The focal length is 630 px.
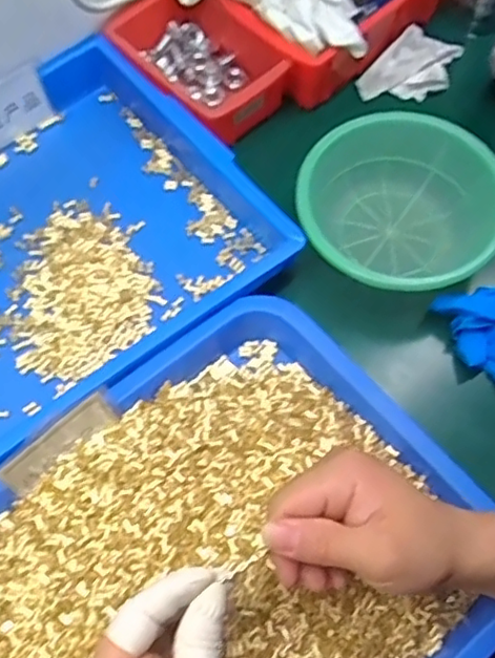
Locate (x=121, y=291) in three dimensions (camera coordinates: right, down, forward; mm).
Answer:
(-104, -27, 525)

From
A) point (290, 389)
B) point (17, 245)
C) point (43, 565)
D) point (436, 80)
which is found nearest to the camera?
point (43, 565)

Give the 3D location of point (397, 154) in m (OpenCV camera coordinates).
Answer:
(0.128, -0.144, 0.568)

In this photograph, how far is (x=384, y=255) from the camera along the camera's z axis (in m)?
0.555

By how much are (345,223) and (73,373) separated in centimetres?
26.5

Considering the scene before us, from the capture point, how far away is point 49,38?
21.86 inches

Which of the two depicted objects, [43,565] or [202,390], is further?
[202,390]

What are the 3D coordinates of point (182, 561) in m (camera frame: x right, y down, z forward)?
(-0.044, 0.157, 0.403)

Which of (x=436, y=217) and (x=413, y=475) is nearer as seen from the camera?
(x=413, y=475)

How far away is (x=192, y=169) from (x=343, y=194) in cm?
13.5

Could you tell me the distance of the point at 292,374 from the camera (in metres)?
0.490

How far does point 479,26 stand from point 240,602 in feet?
1.909

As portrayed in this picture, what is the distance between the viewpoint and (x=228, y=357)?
19.83 inches

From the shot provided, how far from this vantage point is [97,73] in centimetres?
60.9

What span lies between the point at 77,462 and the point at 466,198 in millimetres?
374

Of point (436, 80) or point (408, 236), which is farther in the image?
point (436, 80)

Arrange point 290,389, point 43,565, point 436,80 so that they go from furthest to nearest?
point 436,80 → point 290,389 → point 43,565

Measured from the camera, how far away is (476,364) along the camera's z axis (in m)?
0.493

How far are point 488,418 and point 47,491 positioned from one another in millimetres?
336

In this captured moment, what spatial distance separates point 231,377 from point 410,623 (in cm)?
21.9

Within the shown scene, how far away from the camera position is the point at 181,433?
1.490 feet

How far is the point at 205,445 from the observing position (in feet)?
1.470

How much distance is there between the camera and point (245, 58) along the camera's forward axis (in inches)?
24.86
